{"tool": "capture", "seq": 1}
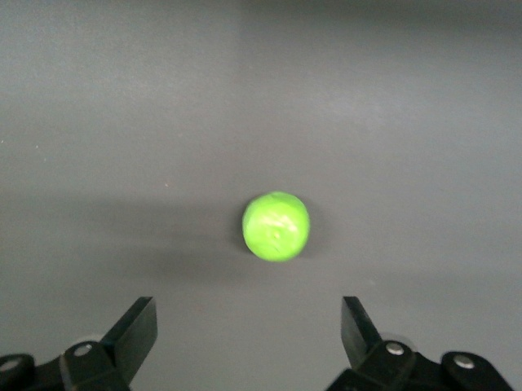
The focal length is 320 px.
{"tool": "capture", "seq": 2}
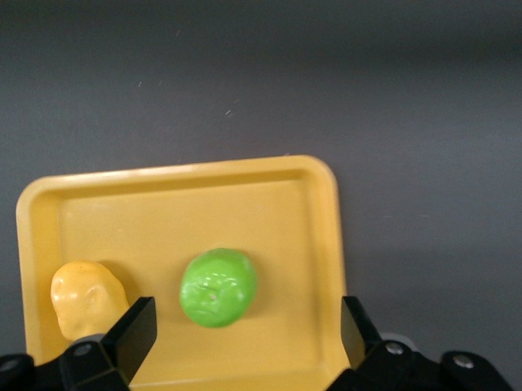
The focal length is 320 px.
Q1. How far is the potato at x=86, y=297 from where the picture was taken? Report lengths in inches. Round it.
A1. About 12 in from the camera.

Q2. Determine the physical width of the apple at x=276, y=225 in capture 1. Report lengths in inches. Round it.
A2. About 3 in.

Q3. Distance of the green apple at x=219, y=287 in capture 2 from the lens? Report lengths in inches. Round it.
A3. Maybe 11 in.

